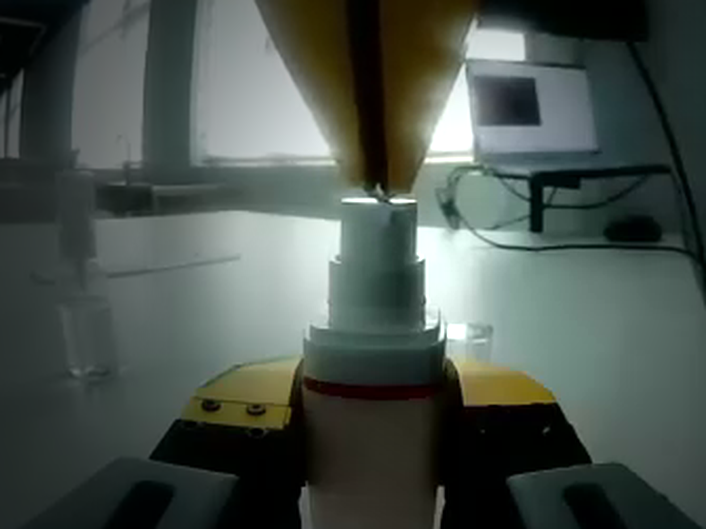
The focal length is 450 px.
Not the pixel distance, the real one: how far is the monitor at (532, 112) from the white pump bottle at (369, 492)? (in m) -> Roughly 1.01 m.
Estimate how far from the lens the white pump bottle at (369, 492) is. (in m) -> Roughly 0.09 m.
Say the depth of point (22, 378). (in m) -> Roughly 0.22 m.
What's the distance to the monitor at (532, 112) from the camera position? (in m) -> Roughly 0.93 m.
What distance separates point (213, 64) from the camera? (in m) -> Roughly 2.11 m.
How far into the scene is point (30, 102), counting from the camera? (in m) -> Roughly 4.09 m.
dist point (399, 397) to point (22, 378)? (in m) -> Roughly 0.25 m.
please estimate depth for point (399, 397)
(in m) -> Roughly 0.09 m.
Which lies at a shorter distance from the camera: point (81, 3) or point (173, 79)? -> Point (173, 79).
